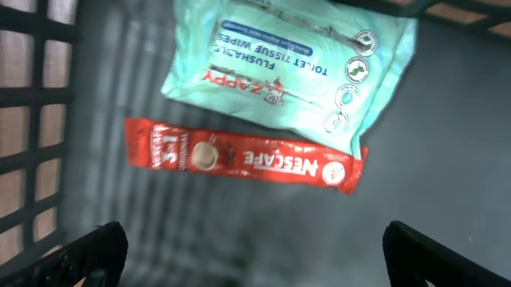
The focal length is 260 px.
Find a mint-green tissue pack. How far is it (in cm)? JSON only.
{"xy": [290, 64], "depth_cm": 14.1}
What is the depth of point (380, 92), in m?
0.151
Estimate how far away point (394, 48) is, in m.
0.146
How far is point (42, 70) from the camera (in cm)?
13.5
